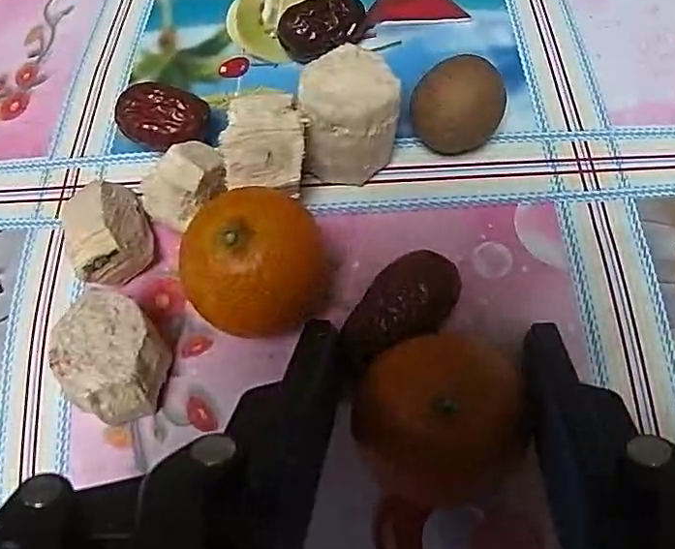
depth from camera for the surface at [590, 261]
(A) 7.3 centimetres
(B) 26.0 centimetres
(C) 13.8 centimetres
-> C
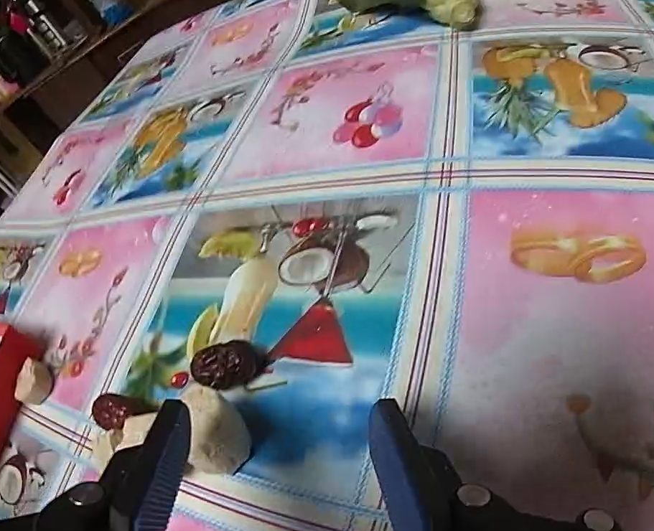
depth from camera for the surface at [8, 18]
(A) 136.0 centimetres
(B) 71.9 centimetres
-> A
